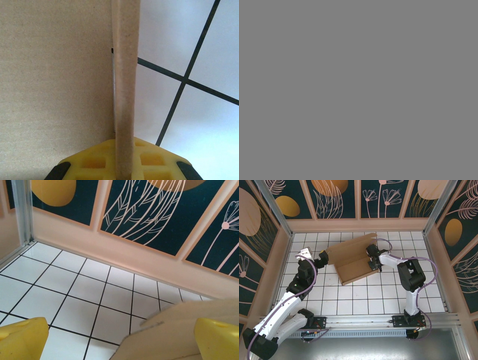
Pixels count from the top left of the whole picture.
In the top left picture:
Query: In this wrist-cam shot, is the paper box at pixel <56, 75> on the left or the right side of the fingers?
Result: Left
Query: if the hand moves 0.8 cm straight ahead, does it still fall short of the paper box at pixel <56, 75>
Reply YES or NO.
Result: YES
